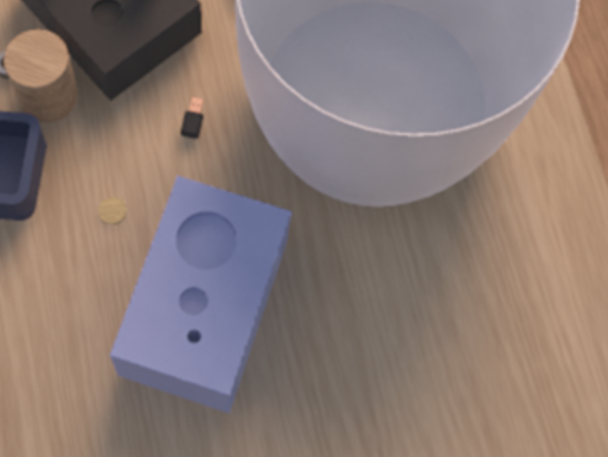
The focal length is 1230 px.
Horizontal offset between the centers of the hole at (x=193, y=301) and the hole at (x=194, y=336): 2.4 centimeters
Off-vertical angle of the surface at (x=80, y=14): 90 deg
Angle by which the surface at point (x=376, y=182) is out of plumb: 5 deg
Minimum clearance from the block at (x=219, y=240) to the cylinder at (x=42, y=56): 11.3 centimeters
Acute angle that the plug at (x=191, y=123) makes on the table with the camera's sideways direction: 80 deg
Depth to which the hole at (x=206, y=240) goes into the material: 0.8 centimeters
